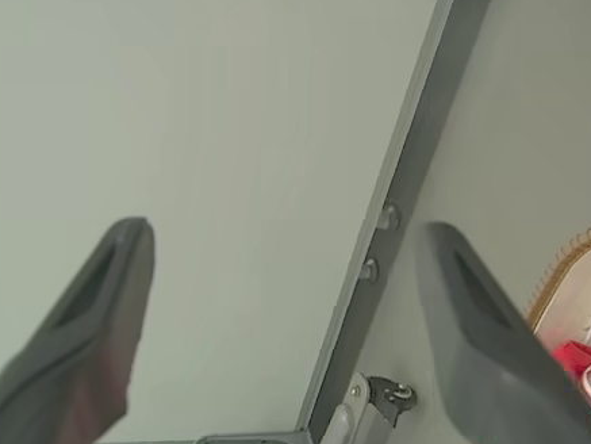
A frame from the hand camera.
> Say the depth of the surface at column 487, row 405.
About 8.3 cm
> From where this photo was taken, how far away is the surface at column 521, row 249?
About 70.4 cm
> Between the surface at column 463, row 98 and the surface at column 126, row 49, which is further from where the shot was taken?
The surface at column 463, row 98
> Need depth of the surface at column 257, row 83 from the camera.
About 73.7 cm
> What distance is the surface at column 380, row 347 from the camera at?
About 97.6 cm
> From the camera, how far is the surface at column 417, row 414?
About 88.0 cm
